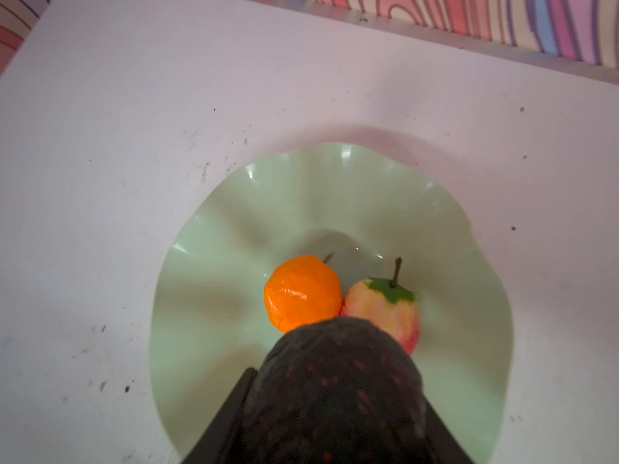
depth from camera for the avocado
2.4 inches
